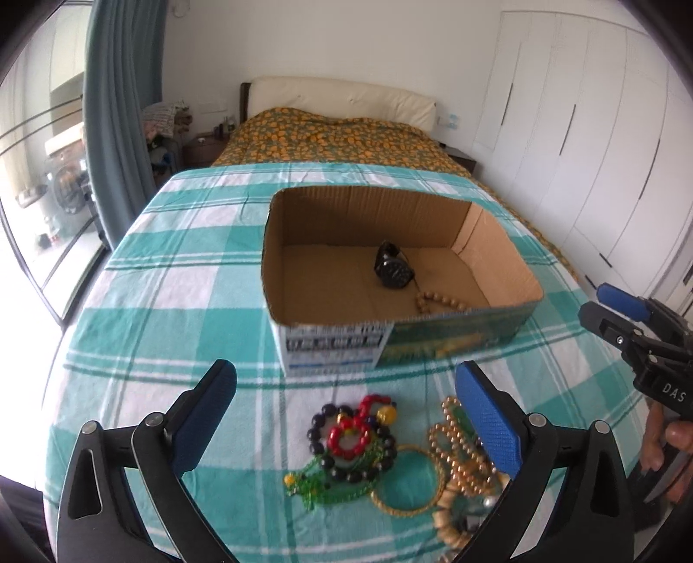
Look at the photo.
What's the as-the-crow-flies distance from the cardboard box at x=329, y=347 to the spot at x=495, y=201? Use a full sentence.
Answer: The straight-line distance between the cardboard box at x=329, y=347 and the spot at x=495, y=201 is 27.1 in.
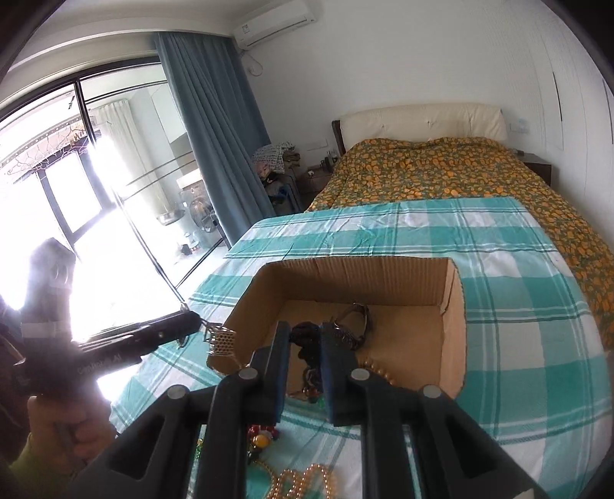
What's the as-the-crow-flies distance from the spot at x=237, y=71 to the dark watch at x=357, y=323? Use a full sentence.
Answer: The straight-line distance between the spot at x=237, y=71 and the dark watch at x=357, y=323 is 110.5 in.
